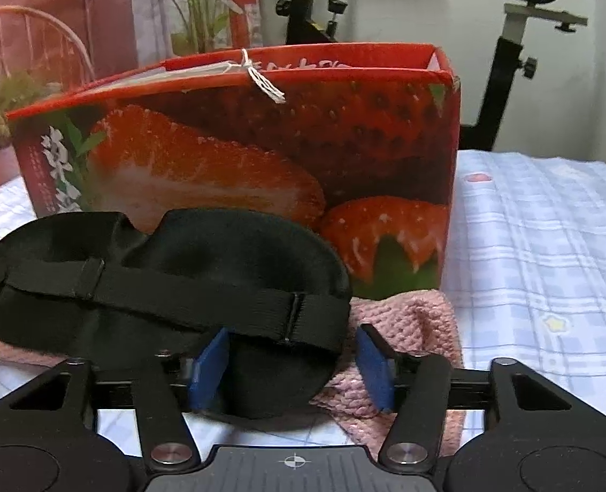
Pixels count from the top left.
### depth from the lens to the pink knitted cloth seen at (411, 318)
~144 mm

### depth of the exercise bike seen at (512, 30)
~733 mm

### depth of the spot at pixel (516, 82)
~1015 mm

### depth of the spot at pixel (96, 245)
~188 mm

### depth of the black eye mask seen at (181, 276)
~161 mm

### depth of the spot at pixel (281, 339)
~135 mm

